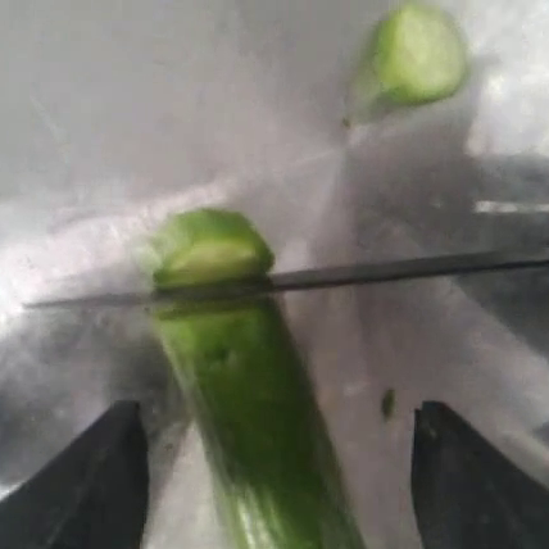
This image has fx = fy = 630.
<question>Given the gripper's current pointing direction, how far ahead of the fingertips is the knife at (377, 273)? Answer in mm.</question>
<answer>44 millimetres more.</answer>
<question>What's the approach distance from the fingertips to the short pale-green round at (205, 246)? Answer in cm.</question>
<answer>About 2.6 centimetres along the axis.</answer>
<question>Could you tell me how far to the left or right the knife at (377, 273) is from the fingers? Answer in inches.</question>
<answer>It comes to 0.9 inches to the right.</answer>
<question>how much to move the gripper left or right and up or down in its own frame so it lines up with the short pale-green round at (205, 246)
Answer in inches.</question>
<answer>Aligning the claw with the short pale-green round at (205, 246) in the end effector's frame takes 0.6 inches to the left and 1.2 inches up.</answer>
